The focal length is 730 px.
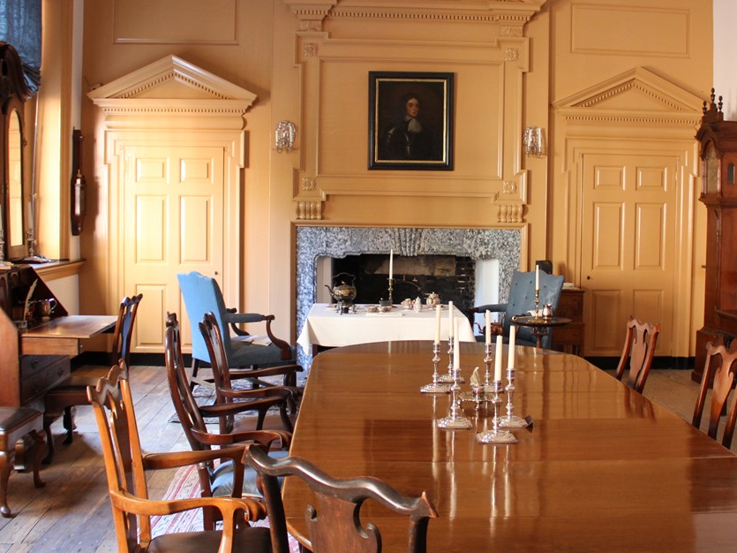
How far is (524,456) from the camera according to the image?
2.25 meters

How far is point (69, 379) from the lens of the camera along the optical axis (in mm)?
5396

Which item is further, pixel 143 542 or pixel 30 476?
pixel 30 476

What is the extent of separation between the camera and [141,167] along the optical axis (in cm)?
760

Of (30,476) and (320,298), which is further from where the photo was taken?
(320,298)

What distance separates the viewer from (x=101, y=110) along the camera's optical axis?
7.60 m

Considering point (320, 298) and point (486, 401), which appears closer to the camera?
point (486, 401)

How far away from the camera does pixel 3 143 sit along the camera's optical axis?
201 inches

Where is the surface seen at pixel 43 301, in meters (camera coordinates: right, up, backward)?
(-2.23, -0.17, -5.21)

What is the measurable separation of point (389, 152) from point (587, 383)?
4560mm

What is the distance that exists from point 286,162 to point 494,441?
17.9 ft

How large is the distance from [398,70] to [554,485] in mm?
6002

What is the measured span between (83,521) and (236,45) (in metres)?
5.18

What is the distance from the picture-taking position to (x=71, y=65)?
7351mm

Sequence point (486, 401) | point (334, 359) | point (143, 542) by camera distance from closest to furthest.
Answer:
point (143, 542) < point (486, 401) < point (334, 359)

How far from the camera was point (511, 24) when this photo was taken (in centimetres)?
731

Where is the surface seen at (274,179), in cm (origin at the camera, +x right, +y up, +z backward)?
(-93, 97, -744)

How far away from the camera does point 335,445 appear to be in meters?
2.33

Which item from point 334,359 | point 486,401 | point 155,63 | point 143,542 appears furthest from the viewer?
point 155,63

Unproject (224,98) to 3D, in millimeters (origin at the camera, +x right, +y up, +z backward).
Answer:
(-1434, 1785, -7458)

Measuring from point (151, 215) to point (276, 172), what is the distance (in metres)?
1.36

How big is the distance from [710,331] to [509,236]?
6.99 feet

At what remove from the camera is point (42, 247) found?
7.29 meters
